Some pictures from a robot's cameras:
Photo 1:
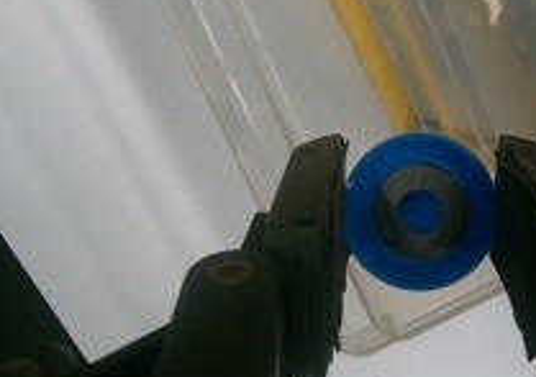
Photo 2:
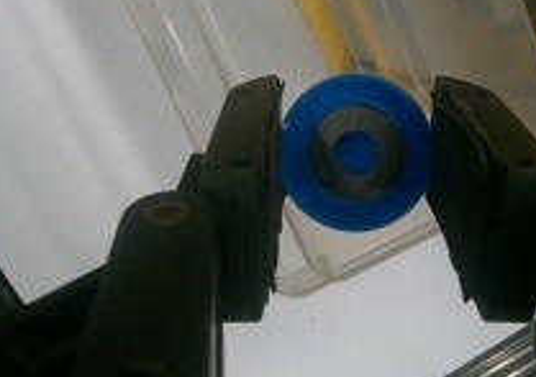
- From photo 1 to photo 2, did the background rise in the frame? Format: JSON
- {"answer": "yes"}
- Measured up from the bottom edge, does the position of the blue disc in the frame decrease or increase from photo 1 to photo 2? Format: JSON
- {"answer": "increase"}
